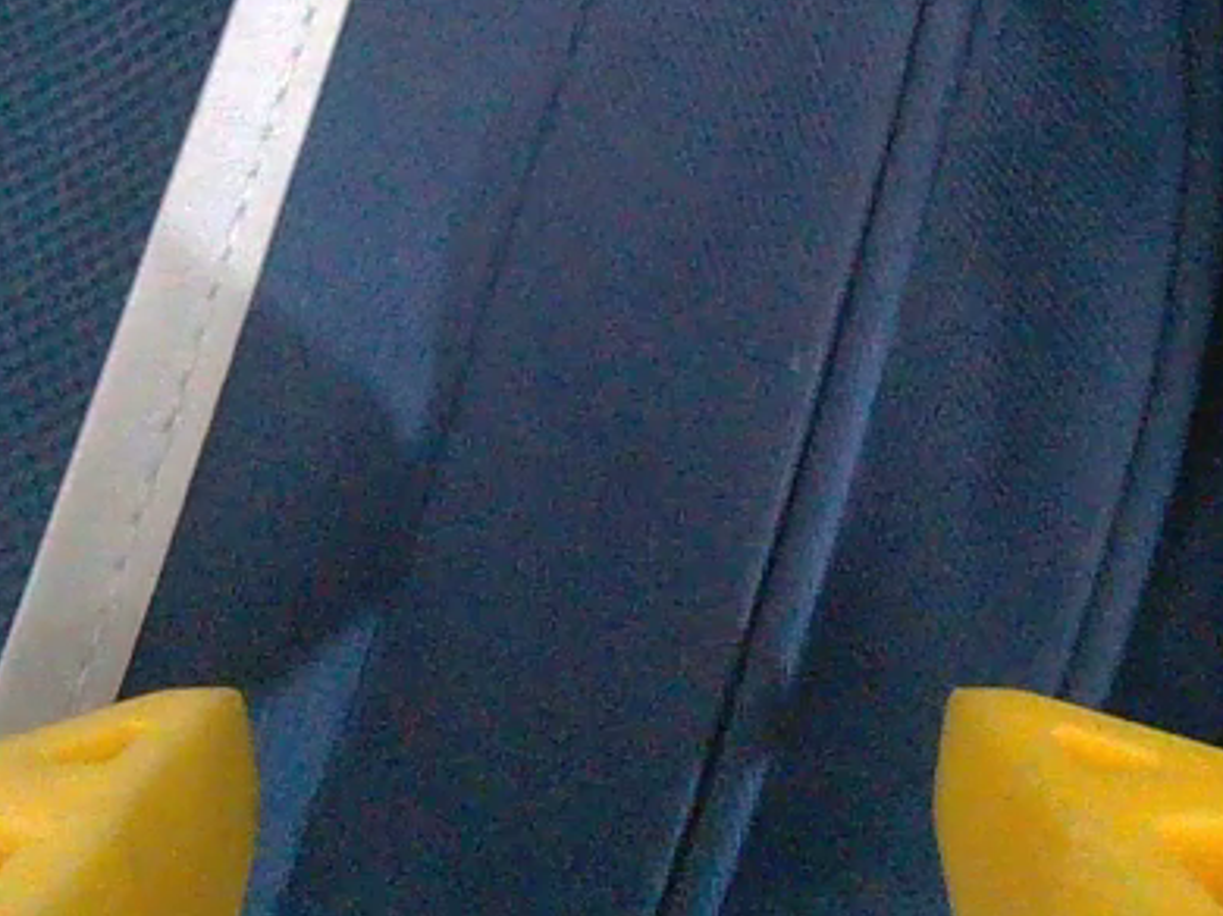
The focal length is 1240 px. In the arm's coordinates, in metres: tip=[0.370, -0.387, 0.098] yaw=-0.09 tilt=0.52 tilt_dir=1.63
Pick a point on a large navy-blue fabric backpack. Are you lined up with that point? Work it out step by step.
Large navy-blue fabric backpack: at (704, 120)
Going straight down, the gripper lands at: (605, 719)
Error right in the image: about 0.008 m
Error up in the image: about 0.052 m
Image right, in the arm's axes = (cos(yaw), sin(yaw)) = (cos(-0.09), sin(-0.09)) = (0.996, -0.090)
Image up, in the arm's axes = (-sin(yaw), cos(yaw)) = (0.090, 0.996)
Move = error right * image right + error up * image up = 0.008 * (0.996, -0.090) + 0.052 * (0.090, 0.996) = (0.013, 0.051) m
Goal = tip + move = (0.370, -0.387) + (0.013, 0.051) = (0.383, -0.336) m
Distance to move = sqrt(0.013^2 + 0.051^2) = 0.053 m
Lined up (within 0.02 m)? 0.053 >= 0.02, so no
